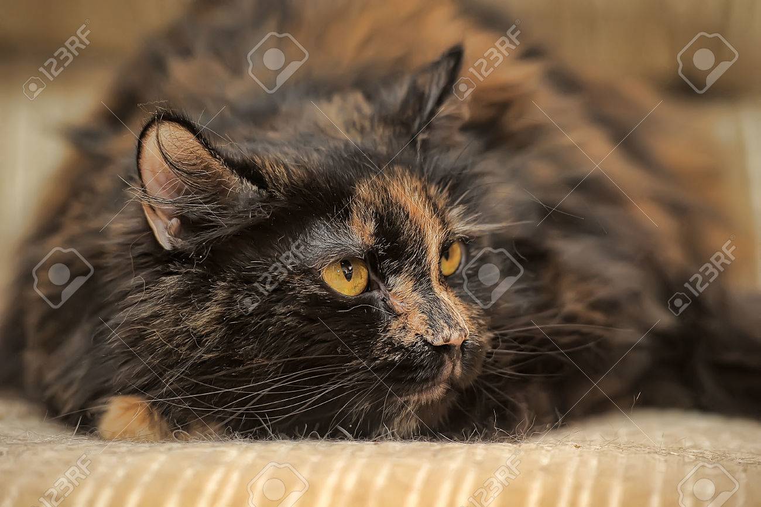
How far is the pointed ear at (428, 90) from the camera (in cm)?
147.5
